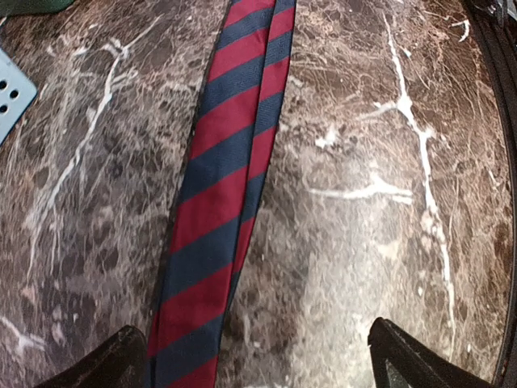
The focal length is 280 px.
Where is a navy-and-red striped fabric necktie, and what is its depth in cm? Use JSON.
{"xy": [243, 94], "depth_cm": 16.0}
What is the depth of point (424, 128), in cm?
17.0
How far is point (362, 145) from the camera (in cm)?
16.6
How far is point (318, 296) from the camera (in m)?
0.147
